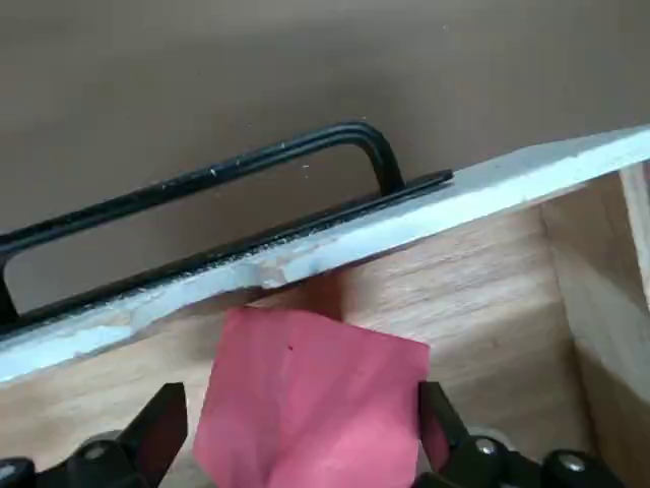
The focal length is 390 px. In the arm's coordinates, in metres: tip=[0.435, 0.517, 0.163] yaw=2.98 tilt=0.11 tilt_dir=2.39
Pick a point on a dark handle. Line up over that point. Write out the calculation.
Dark handle: pixel (360, 134)
Spot straight below the gripper: (304, 383)
Offset right in the picture ≈ 0.024 m
Offset up in the picture ≈ 0.096 m
Picture right, in the arm's axes = (cos(yaw), sin(yaw)) = (cos(2.98), sin(2.98)) = (-0.987, 0.161)
Picture up, in the arm's axes = (-sin(yaw), cos(yaw)) = (-0.161, -0.987)
Move = offset right · picture right + offset up · picture up = 0.024 · (-0.987, 0.161) + 0.096 · (-0.161, -0.987) = (-0.039, -0.091) m
Target = tip + move = (0.435, 0.517) + (-0.039, -0.091) = (0.396, 0.426) m
Length of the move = √((-0.039)² + (-0.091)²) = 0.099 m
Lined up to begin with (within 0.02 m)? 0.099 ≥ 0.02, so no
